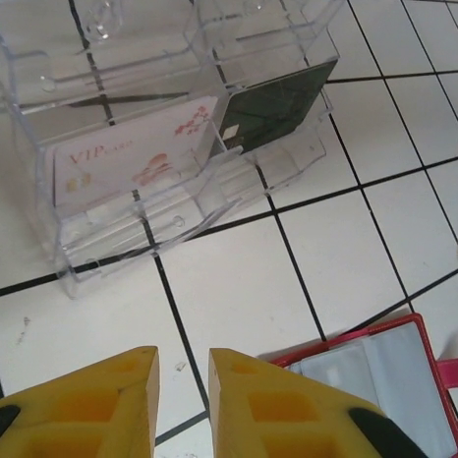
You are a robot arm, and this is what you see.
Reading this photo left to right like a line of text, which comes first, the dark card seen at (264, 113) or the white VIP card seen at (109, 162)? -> The white VIP card
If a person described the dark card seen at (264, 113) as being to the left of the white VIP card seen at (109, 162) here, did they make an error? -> Yes
